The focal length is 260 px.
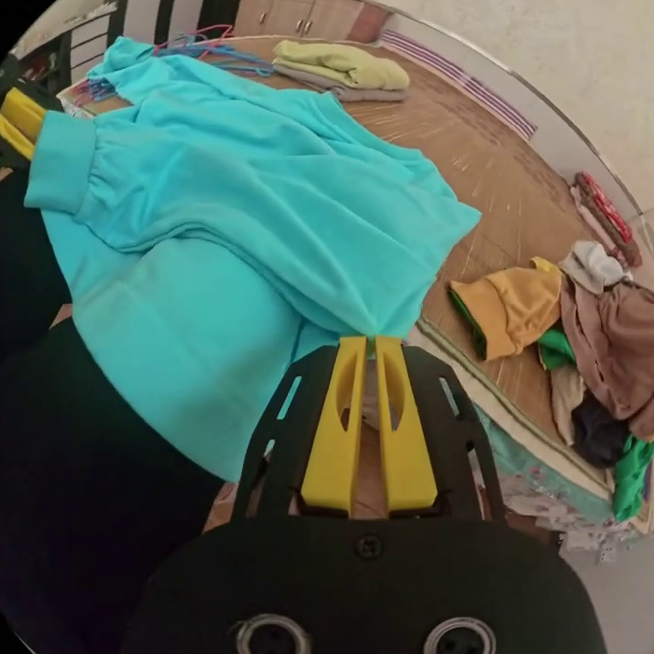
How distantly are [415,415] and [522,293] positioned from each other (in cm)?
29.9

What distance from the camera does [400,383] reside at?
89 mm

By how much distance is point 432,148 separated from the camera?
46.8cm

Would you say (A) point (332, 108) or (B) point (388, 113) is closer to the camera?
(A) point (332, 108)

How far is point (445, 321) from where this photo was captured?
0.854 feet

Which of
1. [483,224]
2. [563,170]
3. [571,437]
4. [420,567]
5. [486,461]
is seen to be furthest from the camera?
[563,170]

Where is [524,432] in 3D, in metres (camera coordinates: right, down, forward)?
(0.246, 0.133, 0.251)

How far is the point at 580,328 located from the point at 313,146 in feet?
1.39

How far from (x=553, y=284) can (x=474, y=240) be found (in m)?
0.14

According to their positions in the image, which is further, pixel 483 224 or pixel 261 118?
pixel 483 224

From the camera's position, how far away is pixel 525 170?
2.466 feet

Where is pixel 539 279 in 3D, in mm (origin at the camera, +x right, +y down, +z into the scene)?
(275, -67, 268)

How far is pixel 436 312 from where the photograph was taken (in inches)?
10.28

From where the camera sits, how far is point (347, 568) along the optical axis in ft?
0.12

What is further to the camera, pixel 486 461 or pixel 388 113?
pixel 388 113

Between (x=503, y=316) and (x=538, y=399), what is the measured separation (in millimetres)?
135

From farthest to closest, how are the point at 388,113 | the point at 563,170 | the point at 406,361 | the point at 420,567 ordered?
the point at 563,170 > the point at 388,113 > the point at 406,361 > the point at 420,567

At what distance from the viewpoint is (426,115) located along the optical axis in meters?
0.58

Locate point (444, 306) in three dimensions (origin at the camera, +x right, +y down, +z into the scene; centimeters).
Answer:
(12.8, -2.4, 26.8)

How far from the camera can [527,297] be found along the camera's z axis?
26.5cm

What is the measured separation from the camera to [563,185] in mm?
996

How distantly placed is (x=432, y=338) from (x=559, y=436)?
0.27 meters

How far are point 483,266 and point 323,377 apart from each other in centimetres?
34.5
